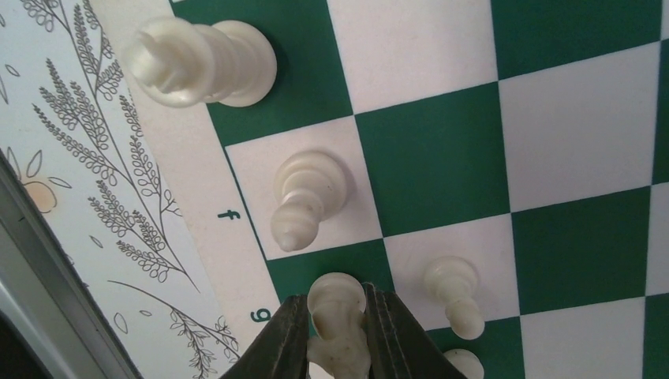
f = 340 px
Q1. From this vantage point, how far off is the pawn near (454, 287)?
A1. About 9.7 cm

Q2. please estimate depth for point (473, 133)
A2. About 8.9 cm

Q3. Is distance camera to point (449, 294) smaller than 16 cm?
A3. Yes

Q4. In this picture, how far from the camera is point (486, 200)?
A4. About 9.5 cm

Q5. What distance is point (521, 358) from the camera at?
A5. About 11.4 cm

Q6. Looking at this photo, what's the depth of point (43, 16)?
A6. About 8.6 cm

